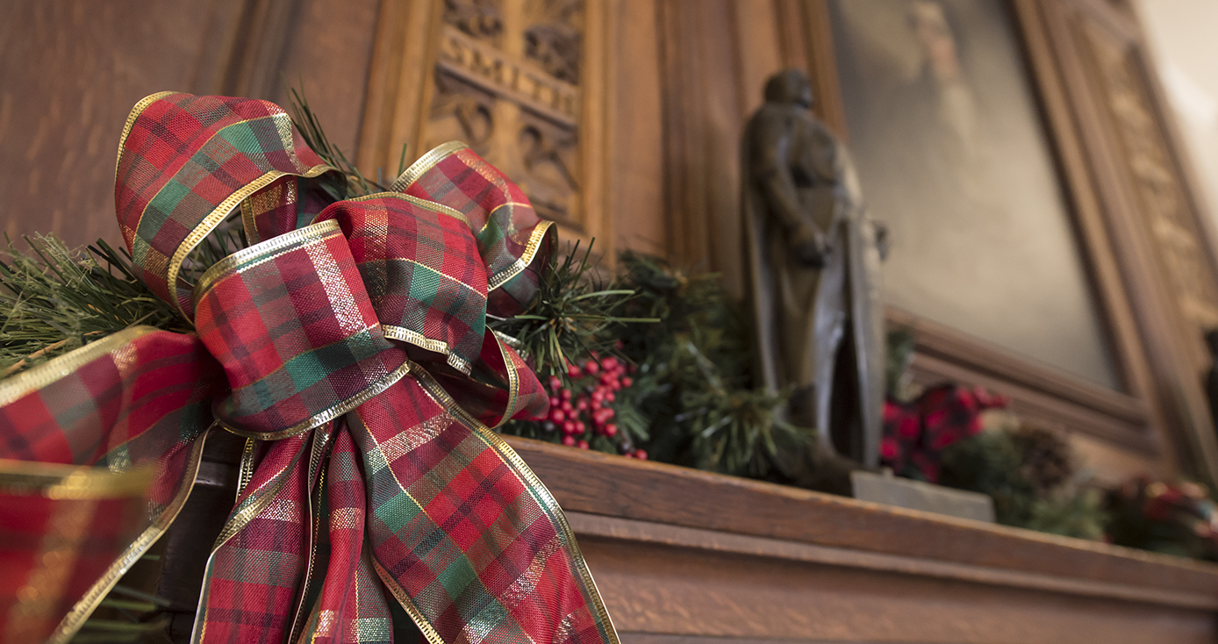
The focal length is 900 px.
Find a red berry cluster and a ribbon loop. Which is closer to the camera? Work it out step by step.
Red berry cluster: pixel (590, 404), depth ≈ 68.7 cm
Ribbon loop: pixel (195, 175), depth ≈ 44.0 cm
Comparison: 44.0 < 68.7
Answer: ribbon loop
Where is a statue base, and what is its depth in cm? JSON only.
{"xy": [921, 496], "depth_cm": 83.0}
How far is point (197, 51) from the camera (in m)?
0.795
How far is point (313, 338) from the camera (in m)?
0.423
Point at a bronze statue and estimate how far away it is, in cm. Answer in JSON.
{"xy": [815, 270], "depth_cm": 88.9}
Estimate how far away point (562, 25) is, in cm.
111.5
